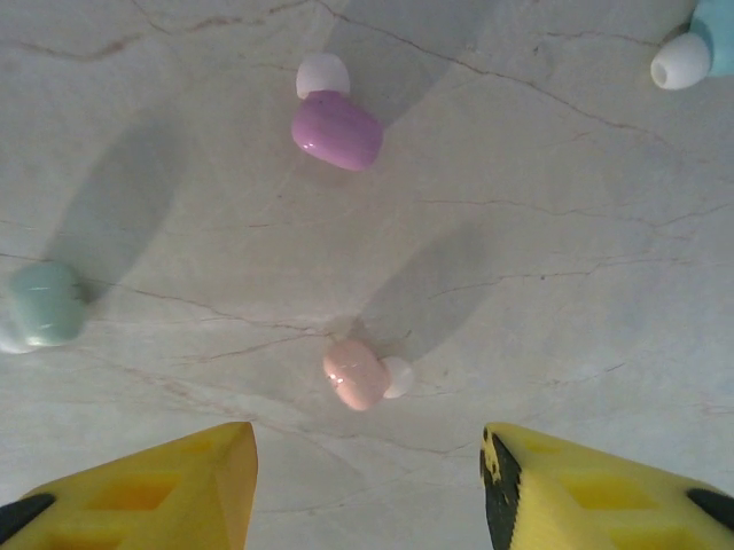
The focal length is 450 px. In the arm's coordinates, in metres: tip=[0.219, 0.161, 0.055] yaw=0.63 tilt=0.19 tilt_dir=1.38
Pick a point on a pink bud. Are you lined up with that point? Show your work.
Pink bud: pixel (364, 376)
Spot straight below the gripper: (347, 349)
Offset right in the image ≈ 0.004 m
Offset up in the image ≈ -0.008 m
Image right, in the arm's axes = (cos(yaw), sin(yaw)) = (cos(0.63), sin(0.63)) = (0.808, 0.589)
Image up, in the arm's axes = (-sin(yaw), cos(yaw)) = (-0.589, 0.808)
Move = offset right · image right + offset up · image up = 0.004 · (0.808, 0.589) + (-0.008) · (-0.589, 0.808) = (0.008, -0.004) m
Goal = tip + move = (0.219, 0.161) + (0.008, -0.004) = (0.227, 0.157) m
Distance to move = √(0.008² + (-0.004)²) = 0.009 m
Lined up (within 0.02 m)? 0.009 < 0.02, so yes
